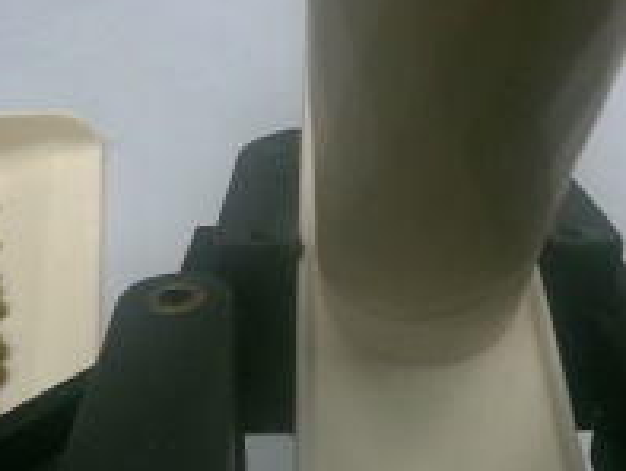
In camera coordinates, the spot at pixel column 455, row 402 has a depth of 7.6 cm.
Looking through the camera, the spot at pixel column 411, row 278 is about 7.3 cm away.
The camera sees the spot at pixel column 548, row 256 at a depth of 8.4 cm.
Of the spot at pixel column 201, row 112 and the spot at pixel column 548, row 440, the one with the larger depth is the spot at pixel column 201, row 112.
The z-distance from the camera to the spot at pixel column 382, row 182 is 6.5 cm.
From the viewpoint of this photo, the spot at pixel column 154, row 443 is 5.7 cm away.
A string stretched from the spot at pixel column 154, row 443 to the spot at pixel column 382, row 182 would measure 3.0 cm.
